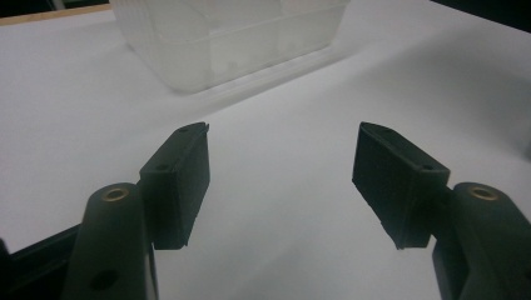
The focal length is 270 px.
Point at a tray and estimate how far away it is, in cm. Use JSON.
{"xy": [232, 38], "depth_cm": 22.6}
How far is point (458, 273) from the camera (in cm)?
6.2
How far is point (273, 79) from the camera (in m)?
0.275
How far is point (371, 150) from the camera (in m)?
0.096
